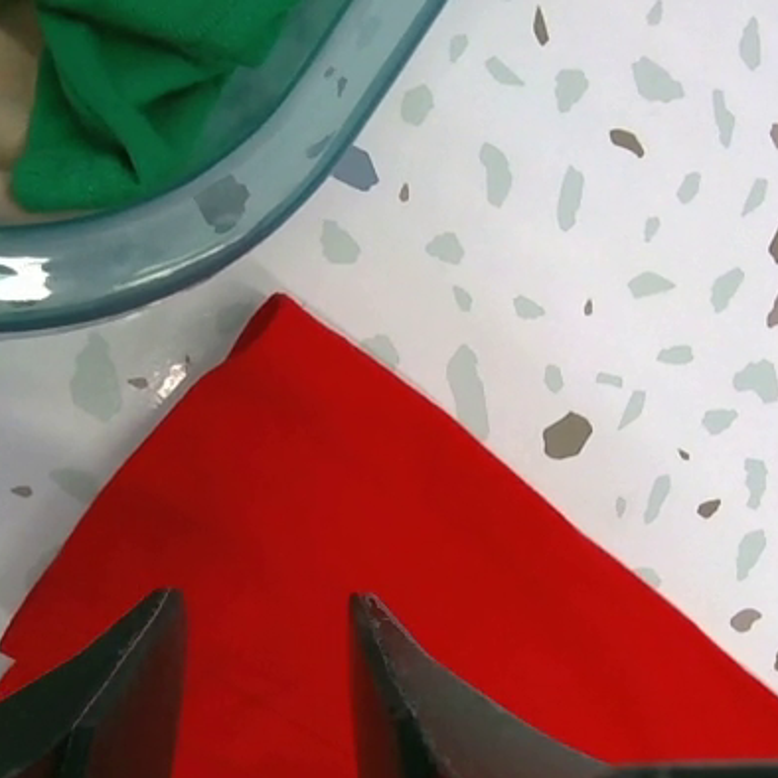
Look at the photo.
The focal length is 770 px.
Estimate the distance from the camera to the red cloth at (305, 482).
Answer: 224 millimetres
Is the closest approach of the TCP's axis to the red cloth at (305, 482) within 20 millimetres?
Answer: no
